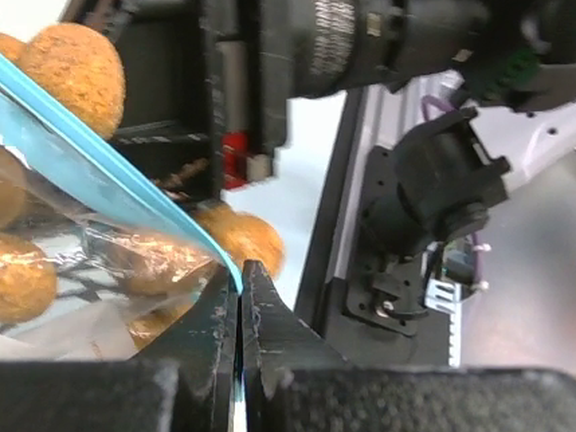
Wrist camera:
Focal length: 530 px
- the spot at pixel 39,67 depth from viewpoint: 4 inches
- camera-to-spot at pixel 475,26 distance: 8 inches
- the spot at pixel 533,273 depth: 23 inches
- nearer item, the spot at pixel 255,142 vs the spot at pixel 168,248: The spot at pixel 168,248
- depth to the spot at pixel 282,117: 6 inches
